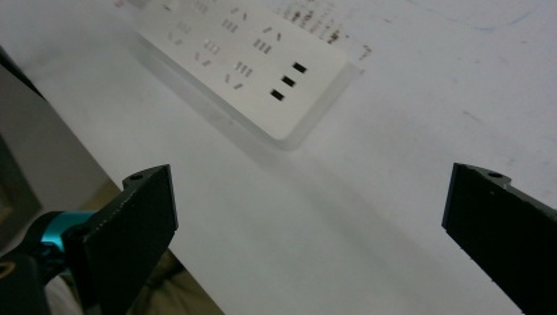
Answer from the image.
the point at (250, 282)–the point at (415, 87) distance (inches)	7.9
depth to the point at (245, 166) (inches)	9.8
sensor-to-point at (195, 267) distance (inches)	9.4
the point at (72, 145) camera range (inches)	49.0
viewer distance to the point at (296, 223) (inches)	8.8
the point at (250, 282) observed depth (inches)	8.7
